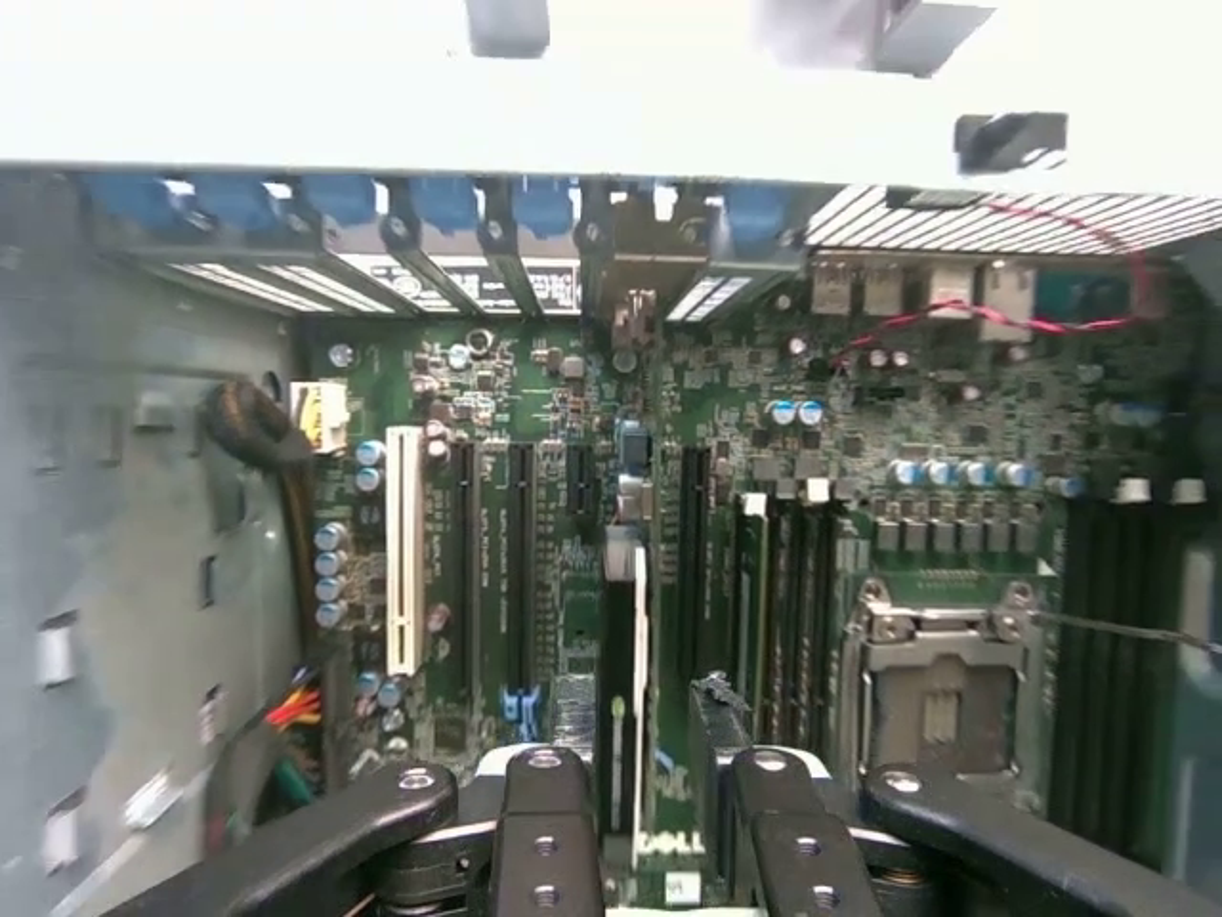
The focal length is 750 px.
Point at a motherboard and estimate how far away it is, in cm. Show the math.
Position in the image: (842, 505)
Edge pixels: (317, 621), (1172, 541)
Apparent size = sqrt((1172 - 317)**2 + (621 - 541)**2) = 859 px
Actual size ~ 31.3 cm
Depth = focal length * actual size / apparent size = 750 * 31.3 / 859 = 27.3 cm
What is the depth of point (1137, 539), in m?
0.275
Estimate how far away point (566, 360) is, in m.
0.266
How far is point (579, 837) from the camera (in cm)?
8.6
